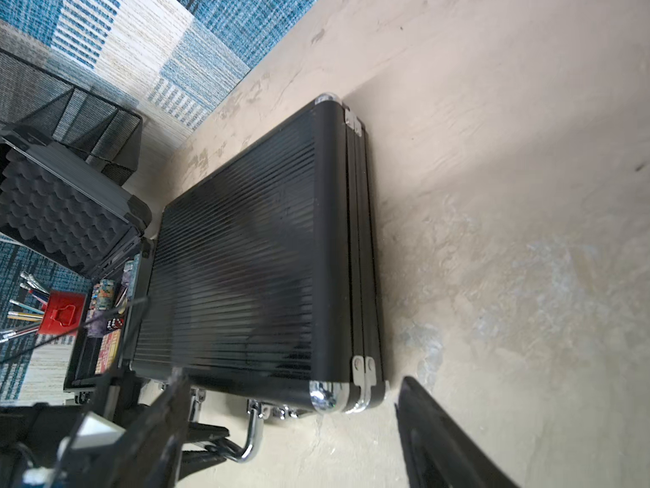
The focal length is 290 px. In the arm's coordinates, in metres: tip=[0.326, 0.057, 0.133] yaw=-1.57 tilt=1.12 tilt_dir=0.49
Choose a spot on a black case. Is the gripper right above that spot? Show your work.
Black case: pixel (235, 253)
Going straight down, the gripper lands at: (436, 390)
Error right in the image ≈ -0.134 m
Error up in the image ≈ 0.103 m
Image right, in the arm's axes = (cos(yaw), sin(yaw)) = (cos(-1.57), sin(-1.57)) = (0.001, -1.000)
Image up, in the arm's axes = (-sin(yaw), cos(yaw)) = (1.000, 0.001)
Move = error right * image right + error up * image up = -0.134 * (0.001, -1.000) + 0.103 * (1.000, 0.001) = (0.103, 0.134) m
New position = tip + move = (0.326, 0.057) + (0.103, 0.134) = (0.429, 0.191) m
Distance to move = sqrt(0.103^2 + 0.134^2) = 0.169 m
Lined up (within 0.02 m)? 0.169 >= 0.02, so no
